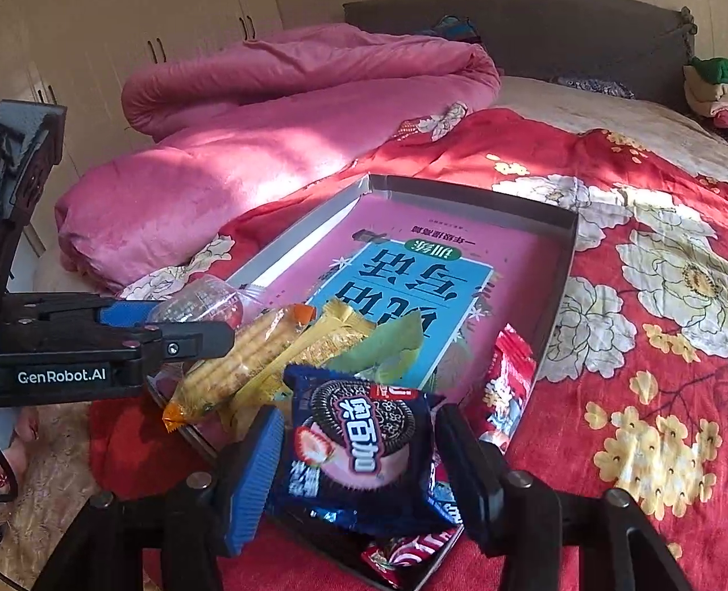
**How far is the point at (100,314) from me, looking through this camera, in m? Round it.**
0.16 m.

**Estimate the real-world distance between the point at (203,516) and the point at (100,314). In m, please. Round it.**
0.15 m.

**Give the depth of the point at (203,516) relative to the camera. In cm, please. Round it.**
6 cm.

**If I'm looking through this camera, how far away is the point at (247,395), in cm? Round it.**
17 cm.

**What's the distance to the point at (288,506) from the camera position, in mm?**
96 mm.

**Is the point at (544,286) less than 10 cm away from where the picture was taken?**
No.

